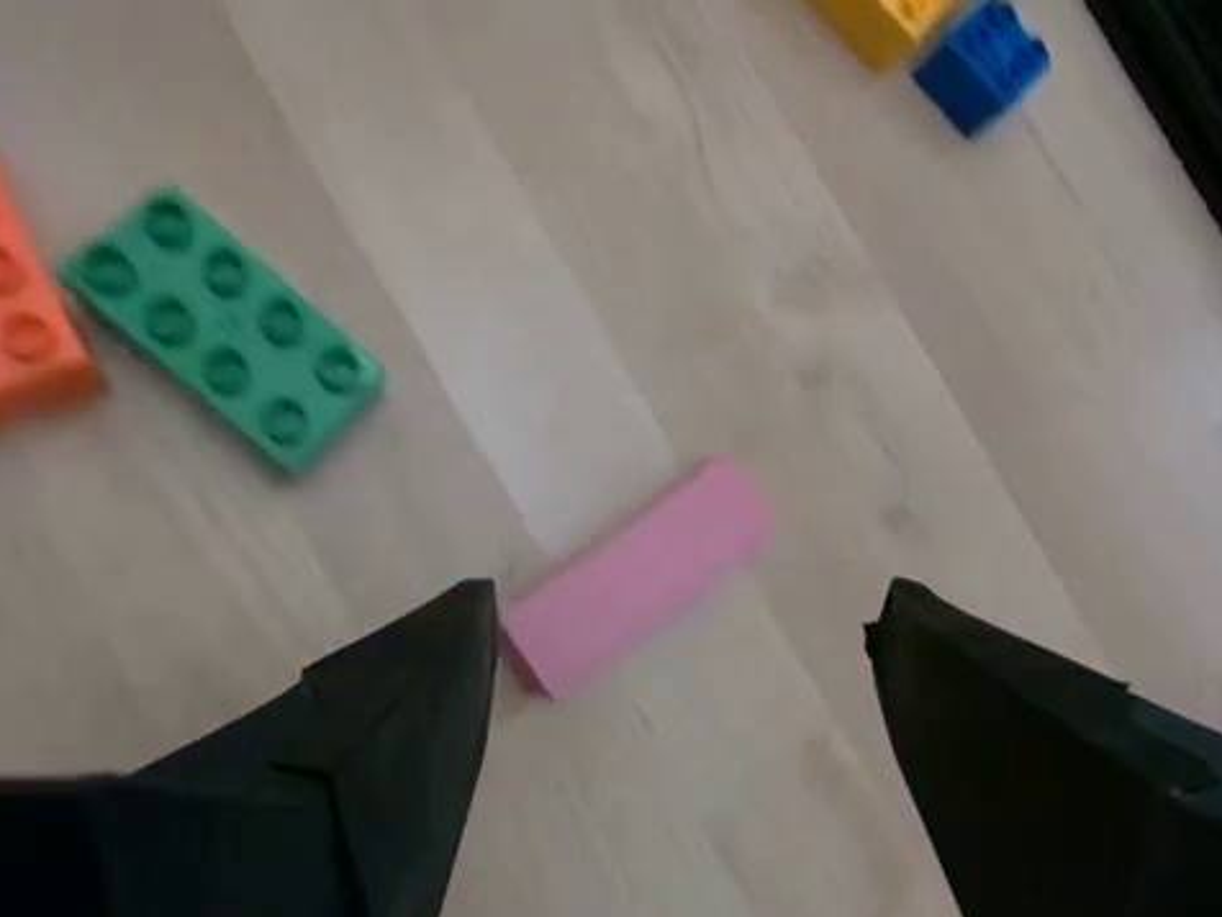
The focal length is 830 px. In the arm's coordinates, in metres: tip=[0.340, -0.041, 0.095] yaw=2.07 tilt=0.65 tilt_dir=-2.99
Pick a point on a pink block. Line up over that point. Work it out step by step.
Pink block: pixel (630, 586)
Where the gripper would land: (559, 635)
Offset right in the image ~ 0.018 m
Offset up in the image ~ 0.013 m
Image right, in the arm's axes = (cos(yaw), sin(yaw)) = (cos(2.07), sin(2.07)) = (-0.479, 0.878)
Image up, in the arm's axes = (-sin(yaw), cos(yaw)) = (-0.878, -0.479)
Move = offset right * image right + offset up * image up = 0.018 * (-0.479, 0.878) + 0.013 * (-0.878, -0.479) = (-0.020, 0.010) m
New position = tip + move = (0.340, -0.041) + (-0.020, 0.010) = (0.320, -0.031) m
Length of the move = sqrt((-0.020)**2 + 0.010**2) = 0.022 m
Lined up already (within 0.02 m)? 0.022 >= 0.02, so no
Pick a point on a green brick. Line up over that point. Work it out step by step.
Green brick: pixel (186, 294)
Where the gripper would land: (559, 635)
Offset right in the image ~ -0.086 m
Offset up in the image ~ 0.070 m
Image right, in the arm's axes = (cos(yaw), sin(yaw)) = (cos(2.07), sin(2.07)) = (-0.479, 0.878)
Image up, in the arm's axes = (-sin(yaw), cos(yaw)) = (-0.878, -0.479)
Move = offset right * image right + offset up * image up = -0.086 * (-0.479, 0.878) + 0.070 * (-0.878, -0.479) = (-0.020, -0.109) m
New position = tip + move = (0.340, -0.041) + (-0.020, -0.109) = (0.320, -0.150) m
Length of the move = sqrt((-0.020)**2 + (-0.109)**2) = 0.111 m
Lined up already (within 0.02 m)? 0.111 >= 0.02, so no
